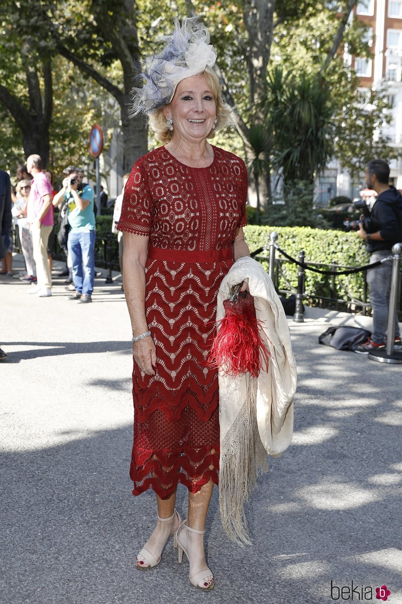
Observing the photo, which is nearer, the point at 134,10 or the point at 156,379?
the point at 156,379

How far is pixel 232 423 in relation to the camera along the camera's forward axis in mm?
2777

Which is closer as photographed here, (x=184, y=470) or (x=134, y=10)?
(x=184, y=470)

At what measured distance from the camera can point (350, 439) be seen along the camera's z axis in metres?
4.61

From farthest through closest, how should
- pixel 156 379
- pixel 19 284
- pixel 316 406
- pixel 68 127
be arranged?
pixel 68 127
pixel 19 284
pixel 316 406
pixel 156 379

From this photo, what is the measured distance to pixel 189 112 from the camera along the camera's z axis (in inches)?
108

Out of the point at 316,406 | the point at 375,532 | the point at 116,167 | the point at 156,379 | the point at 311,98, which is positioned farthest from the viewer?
the point at 116,167

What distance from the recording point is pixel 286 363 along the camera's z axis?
9.02 feet

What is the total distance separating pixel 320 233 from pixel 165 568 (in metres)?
7.64

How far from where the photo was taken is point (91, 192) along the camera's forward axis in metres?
9.96

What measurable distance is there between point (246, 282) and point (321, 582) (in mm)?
1372

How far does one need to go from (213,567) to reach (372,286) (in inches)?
188

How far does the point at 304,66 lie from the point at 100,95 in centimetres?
877

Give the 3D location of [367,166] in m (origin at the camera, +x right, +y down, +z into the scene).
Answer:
(1.89, -1.54, 7.30)

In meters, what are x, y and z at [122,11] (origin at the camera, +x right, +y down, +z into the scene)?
(-1.52, -5.57, 12.37)

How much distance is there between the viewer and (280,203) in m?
16.1

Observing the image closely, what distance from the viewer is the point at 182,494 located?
377 cm

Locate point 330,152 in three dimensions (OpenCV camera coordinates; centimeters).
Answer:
(297, -343, 1480)

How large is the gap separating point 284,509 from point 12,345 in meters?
4.64

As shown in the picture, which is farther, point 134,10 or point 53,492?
point 134,10

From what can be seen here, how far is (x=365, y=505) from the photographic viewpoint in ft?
11.8

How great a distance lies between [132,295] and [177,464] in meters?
0.80

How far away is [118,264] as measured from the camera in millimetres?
13984
